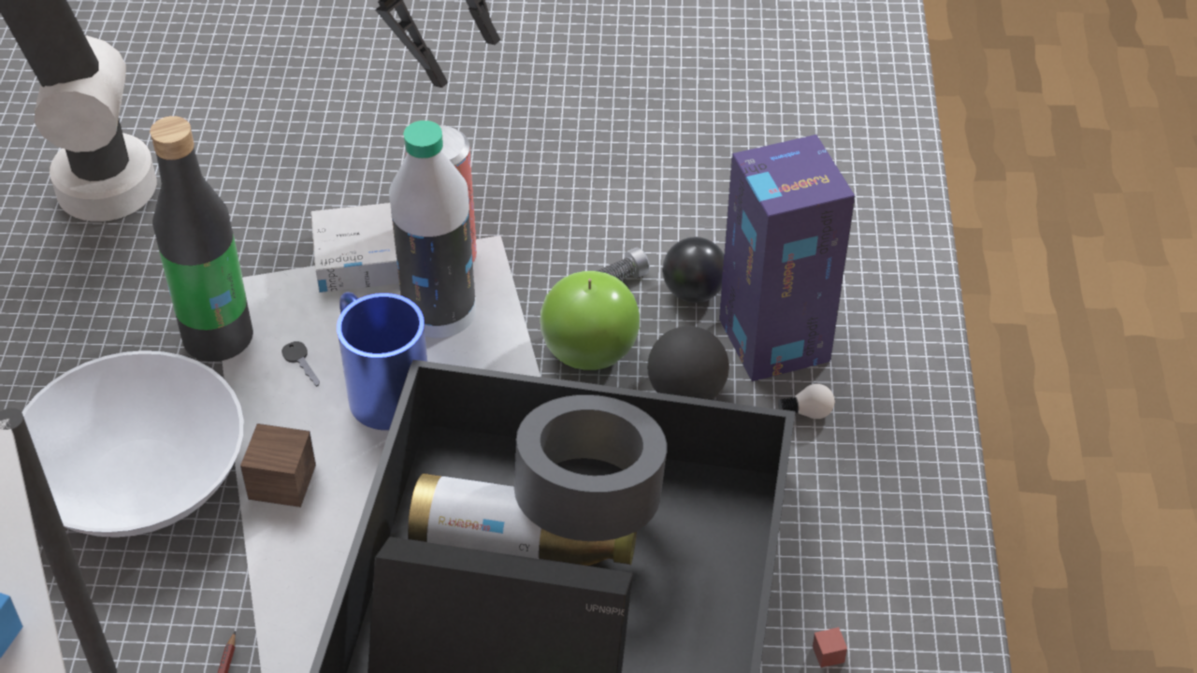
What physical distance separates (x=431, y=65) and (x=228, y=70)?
1.044 feet

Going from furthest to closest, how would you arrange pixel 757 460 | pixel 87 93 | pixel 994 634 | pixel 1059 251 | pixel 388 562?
pixel 1059 251 → pixel 87 93 → pixel 757 460 → pixel 994 634 → pixel 388 562

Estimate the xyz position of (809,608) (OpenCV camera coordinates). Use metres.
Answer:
(0.158, 0.204, 1.338)

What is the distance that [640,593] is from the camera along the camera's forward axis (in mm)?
1341

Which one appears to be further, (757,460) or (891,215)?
(891,215)

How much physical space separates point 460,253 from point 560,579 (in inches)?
13.33

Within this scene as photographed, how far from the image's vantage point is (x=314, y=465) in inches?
55.96

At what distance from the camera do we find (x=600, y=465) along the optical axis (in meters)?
1.422

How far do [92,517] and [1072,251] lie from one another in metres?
1.820

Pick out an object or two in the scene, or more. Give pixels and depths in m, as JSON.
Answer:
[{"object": "cube", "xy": [829, 647], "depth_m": 1.293}, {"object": "bowl", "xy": [135, 440], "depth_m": 1.439}]

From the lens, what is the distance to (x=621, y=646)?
48.70 inches

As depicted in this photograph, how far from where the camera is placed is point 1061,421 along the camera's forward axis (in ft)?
8.385

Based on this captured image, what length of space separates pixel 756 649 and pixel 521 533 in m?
0.200

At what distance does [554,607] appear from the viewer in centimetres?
122.5

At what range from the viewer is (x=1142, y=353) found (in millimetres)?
2643

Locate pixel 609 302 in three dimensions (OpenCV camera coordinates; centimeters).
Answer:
(0.9, -2.8, 144.9)

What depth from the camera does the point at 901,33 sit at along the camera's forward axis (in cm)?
179.9
